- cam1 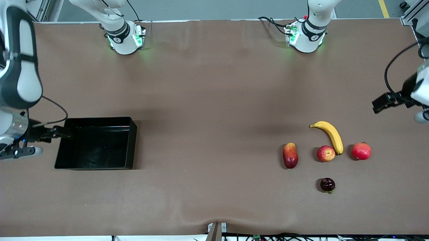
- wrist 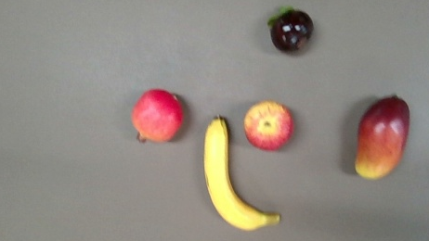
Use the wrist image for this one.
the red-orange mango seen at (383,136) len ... 12 centimeters
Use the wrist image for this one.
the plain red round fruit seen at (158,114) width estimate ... 8 centimeters
